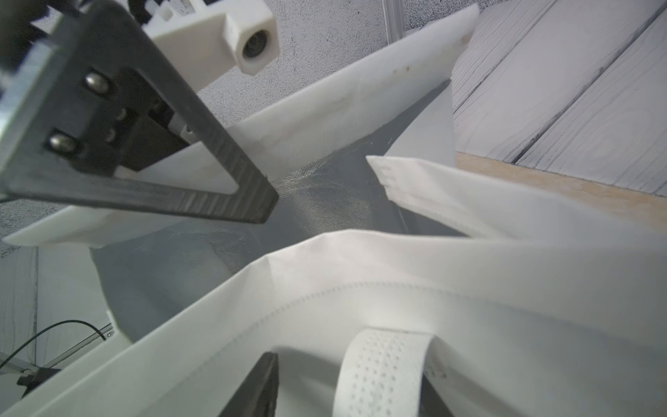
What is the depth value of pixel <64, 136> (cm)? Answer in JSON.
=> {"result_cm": 7.8}
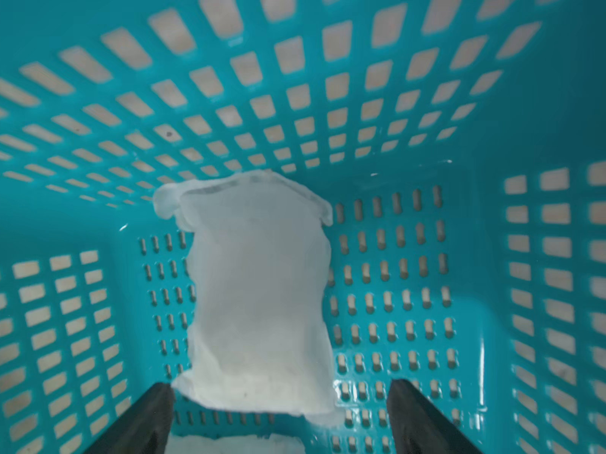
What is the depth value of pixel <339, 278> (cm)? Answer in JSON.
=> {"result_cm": 13.8}
